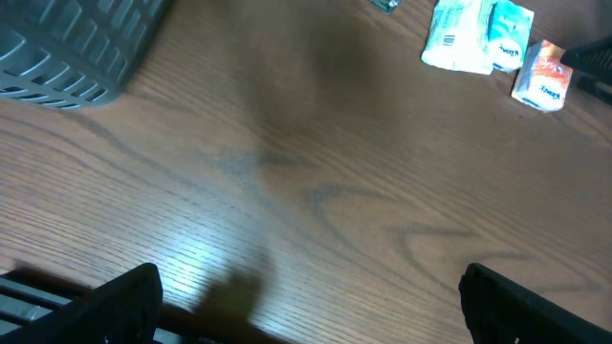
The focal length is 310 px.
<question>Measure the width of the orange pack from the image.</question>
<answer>0.057 m.</answer>
